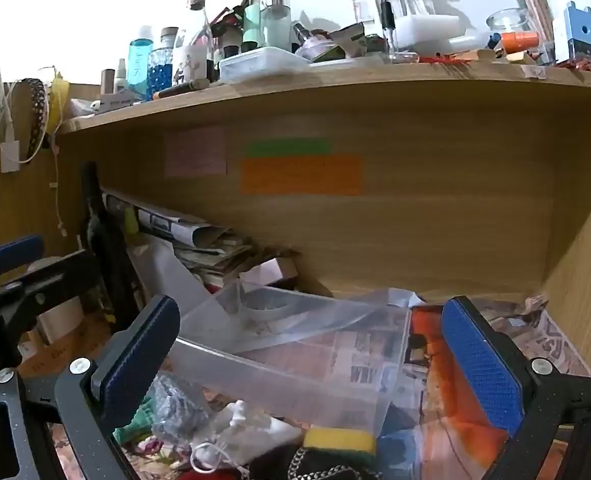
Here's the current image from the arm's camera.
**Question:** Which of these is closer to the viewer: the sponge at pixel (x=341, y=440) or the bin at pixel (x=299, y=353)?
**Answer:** sponge

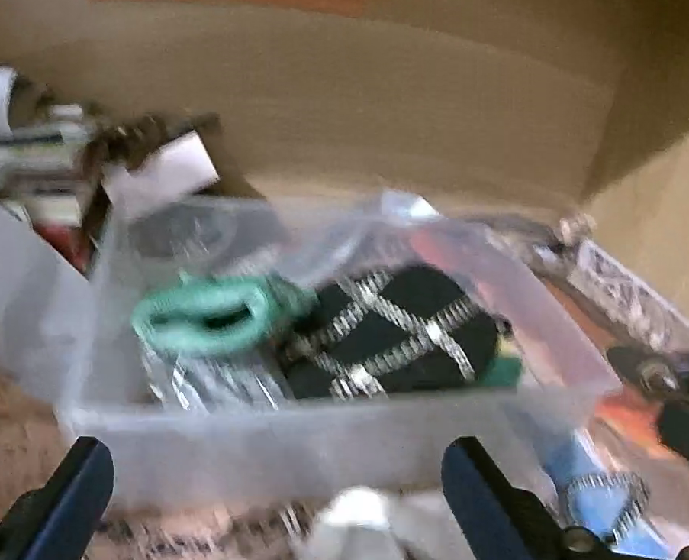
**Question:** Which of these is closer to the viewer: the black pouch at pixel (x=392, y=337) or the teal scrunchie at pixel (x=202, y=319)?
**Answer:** teal scrunchie

